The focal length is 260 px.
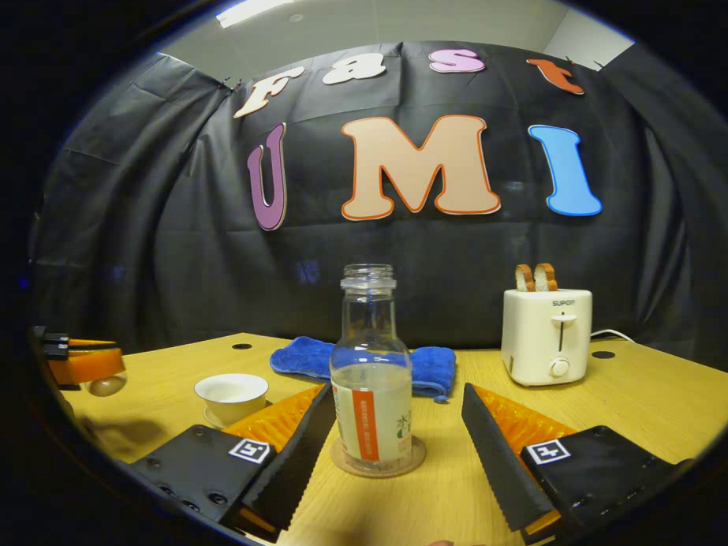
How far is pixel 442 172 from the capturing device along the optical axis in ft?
1.727

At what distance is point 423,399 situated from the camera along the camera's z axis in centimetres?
32.5

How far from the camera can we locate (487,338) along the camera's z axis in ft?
1.722

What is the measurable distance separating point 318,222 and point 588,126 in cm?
85.4

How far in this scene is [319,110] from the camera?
63.3 cm

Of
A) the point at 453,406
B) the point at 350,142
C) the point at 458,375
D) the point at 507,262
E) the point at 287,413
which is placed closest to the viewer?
the point at 287,413

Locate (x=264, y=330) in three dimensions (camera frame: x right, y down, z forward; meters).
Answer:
(-0.293, 0.185, 0.676)

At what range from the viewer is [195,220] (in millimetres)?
700

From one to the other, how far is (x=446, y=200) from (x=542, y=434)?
0.546m

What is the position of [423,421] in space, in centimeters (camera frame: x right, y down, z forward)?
(6.7, 21.4, 26.2)

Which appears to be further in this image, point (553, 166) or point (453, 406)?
point (553, 166)

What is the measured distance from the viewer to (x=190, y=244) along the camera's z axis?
25.38 inches

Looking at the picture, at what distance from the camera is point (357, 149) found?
58.9 centimetres

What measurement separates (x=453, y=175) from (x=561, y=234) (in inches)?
11.91

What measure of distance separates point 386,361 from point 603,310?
627 millimetres

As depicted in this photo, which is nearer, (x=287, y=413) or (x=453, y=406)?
(x=287, y=413)

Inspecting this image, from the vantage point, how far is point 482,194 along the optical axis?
0.502m
